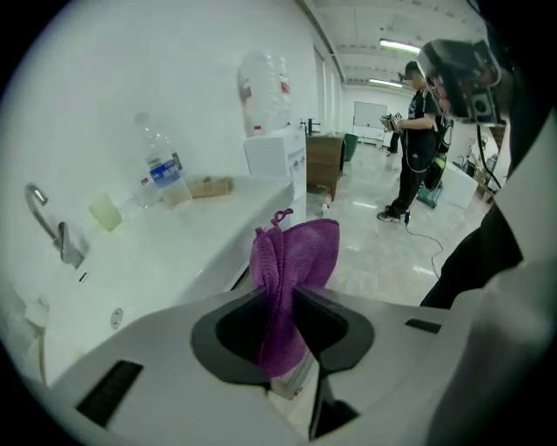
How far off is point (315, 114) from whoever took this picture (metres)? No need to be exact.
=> 1.5 m
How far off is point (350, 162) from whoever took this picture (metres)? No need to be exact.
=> 2.7 m
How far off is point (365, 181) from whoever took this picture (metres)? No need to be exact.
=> 1.9 m
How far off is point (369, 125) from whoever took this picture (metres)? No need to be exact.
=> 3.4 m
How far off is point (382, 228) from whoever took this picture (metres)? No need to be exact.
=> 1.1 m
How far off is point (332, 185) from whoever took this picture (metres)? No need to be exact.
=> 1.4 m
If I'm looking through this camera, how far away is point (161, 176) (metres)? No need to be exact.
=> 0.2 m
